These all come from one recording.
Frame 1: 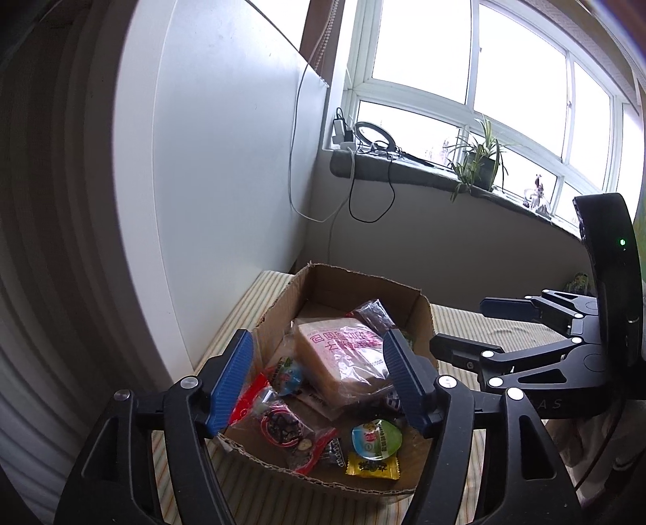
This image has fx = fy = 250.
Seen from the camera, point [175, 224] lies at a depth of eighteen centimetres.
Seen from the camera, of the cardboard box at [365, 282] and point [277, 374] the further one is the cardboard box at [365, 282].
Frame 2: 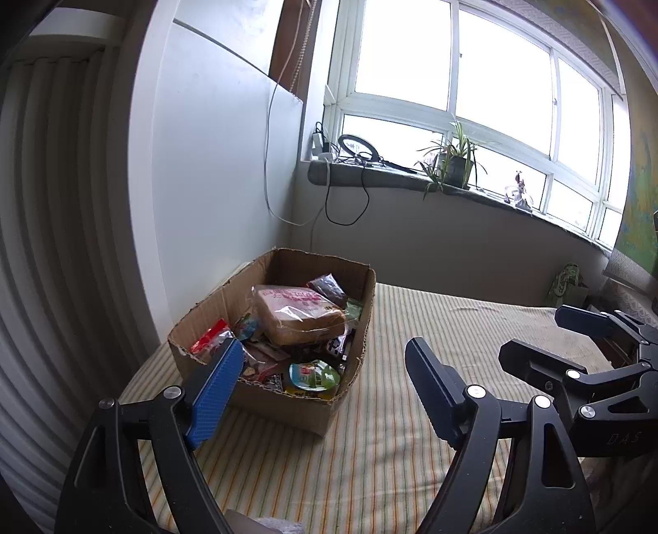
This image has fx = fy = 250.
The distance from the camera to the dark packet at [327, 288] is thirty-six centimetres.
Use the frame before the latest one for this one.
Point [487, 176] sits sixty-one centimetres from the camera.
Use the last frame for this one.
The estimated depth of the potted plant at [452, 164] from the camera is seventy centimetres.
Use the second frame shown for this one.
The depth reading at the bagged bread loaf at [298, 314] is twenty-six centimetres.
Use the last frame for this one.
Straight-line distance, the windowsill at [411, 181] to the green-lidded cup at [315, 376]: seventy centimetres.
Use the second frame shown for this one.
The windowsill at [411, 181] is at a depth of seventy-three centimetres.
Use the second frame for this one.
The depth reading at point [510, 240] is seventy-four centimetres.
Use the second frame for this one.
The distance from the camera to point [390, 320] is thirty-seven centimetres.
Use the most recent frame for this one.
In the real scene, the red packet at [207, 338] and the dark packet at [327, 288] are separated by eighteen centimetres, point to point.
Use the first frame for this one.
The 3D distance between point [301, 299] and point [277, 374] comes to thirteen centimetres.
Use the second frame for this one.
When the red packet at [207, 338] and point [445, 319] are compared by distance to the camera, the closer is the red packet at [207, 338].
